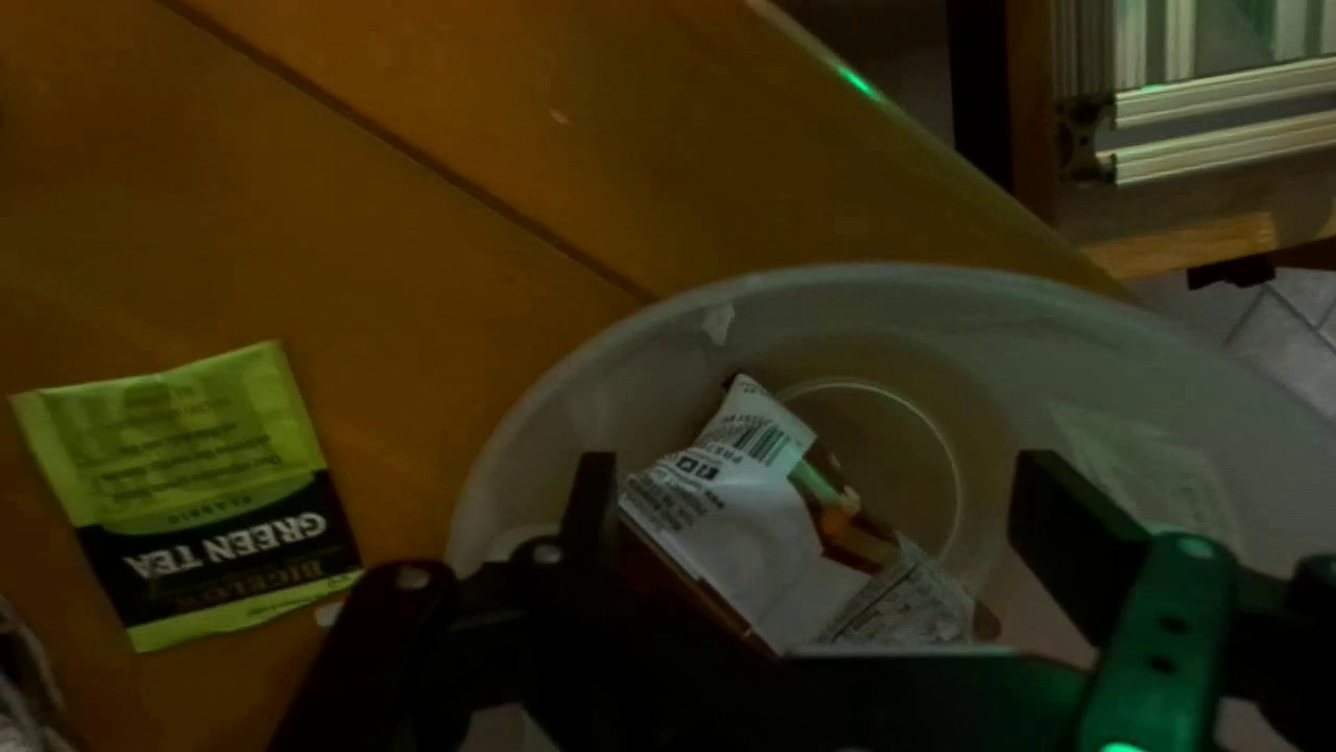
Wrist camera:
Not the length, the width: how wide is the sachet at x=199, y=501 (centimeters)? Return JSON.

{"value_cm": 6.8}

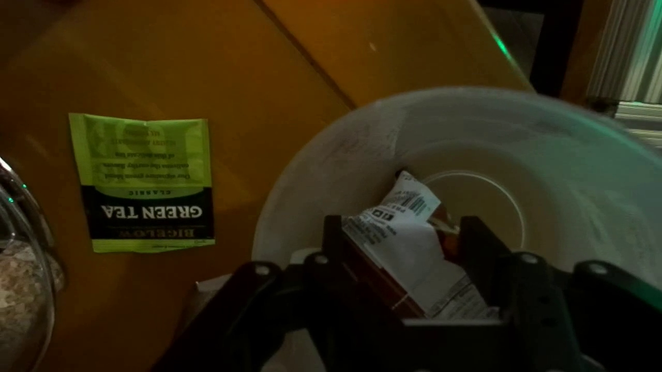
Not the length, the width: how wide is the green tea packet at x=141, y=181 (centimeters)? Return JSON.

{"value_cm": 6.7}

